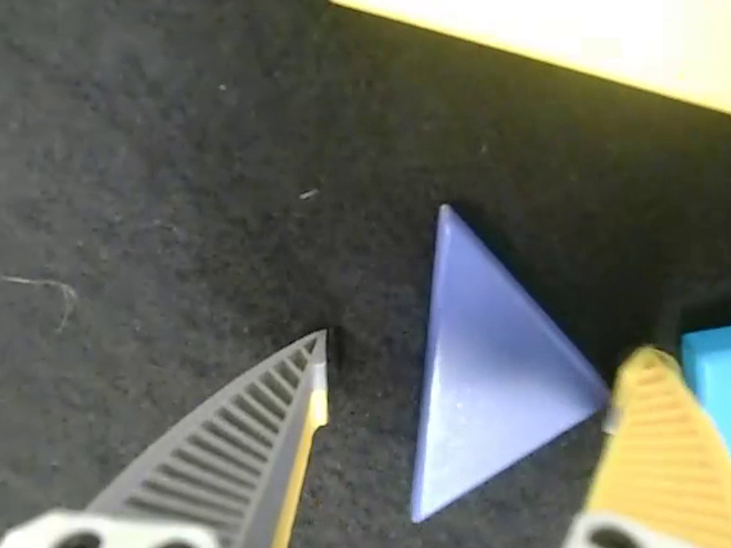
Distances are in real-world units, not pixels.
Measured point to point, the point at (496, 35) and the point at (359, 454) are 8.0 cm apart.
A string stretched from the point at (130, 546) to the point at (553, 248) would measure 7.4 cm.
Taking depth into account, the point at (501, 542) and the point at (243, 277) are 7.8 cm apart.
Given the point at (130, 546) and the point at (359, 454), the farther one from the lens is the point at (359, 454).
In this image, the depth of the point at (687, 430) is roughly 9.1 cm.
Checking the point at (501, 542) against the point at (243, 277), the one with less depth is the point at (243, 277).
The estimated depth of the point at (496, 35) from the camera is 8.3 cm.
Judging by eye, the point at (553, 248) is 9.6 cm from the camera.
